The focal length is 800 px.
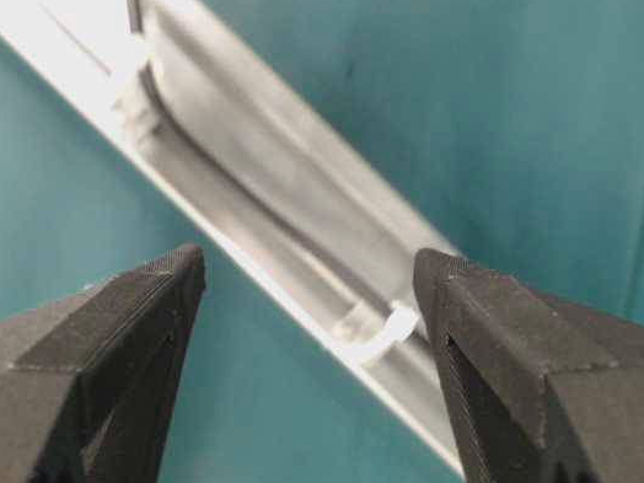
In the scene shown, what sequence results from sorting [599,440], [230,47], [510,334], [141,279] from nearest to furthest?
1. [599,440]
2. [510,334]
3. [141,279]
4. [230,47]

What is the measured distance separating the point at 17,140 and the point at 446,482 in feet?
0.73

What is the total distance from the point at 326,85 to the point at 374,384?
0.12 m

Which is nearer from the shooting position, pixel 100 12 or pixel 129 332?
pixel 129 332

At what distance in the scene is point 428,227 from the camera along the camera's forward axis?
0.32 metres

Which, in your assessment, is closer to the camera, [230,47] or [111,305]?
[111,305]

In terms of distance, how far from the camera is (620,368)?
86mm

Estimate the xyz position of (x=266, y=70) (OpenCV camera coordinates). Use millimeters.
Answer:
(-21, -65, 306)

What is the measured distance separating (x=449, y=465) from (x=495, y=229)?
0.10 metres

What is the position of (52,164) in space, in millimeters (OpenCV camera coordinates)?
(-109, -31, 321)

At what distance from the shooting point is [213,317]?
324 mm

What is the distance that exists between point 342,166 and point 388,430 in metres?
0.11

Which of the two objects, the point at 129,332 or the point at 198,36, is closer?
the point at 129,332

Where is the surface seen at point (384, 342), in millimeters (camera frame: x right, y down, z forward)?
(23, 38, 301)

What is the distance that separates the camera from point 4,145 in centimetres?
31.9

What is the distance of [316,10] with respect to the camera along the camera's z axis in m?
0.34

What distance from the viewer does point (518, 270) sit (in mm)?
341

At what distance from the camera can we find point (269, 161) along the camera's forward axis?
1.017 ft

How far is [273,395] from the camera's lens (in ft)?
1.07

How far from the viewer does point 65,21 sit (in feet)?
1.04

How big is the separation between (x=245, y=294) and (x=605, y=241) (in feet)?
0.51

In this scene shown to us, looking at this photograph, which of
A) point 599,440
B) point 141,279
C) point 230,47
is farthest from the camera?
point 230,47

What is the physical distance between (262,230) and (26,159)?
10.1cm
